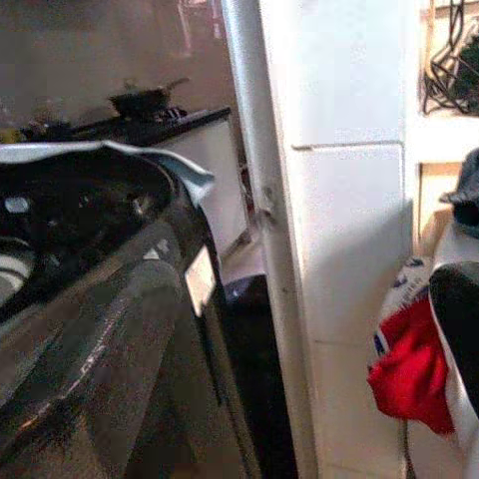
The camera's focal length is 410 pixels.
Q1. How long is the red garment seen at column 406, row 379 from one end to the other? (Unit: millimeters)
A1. ~89 mm.

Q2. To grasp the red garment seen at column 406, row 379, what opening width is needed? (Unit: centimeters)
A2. ~6.3 cm.

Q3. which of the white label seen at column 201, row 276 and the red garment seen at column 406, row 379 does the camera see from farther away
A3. The white label.

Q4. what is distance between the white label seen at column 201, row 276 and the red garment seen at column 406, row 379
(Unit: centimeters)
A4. ~21.2 cm.

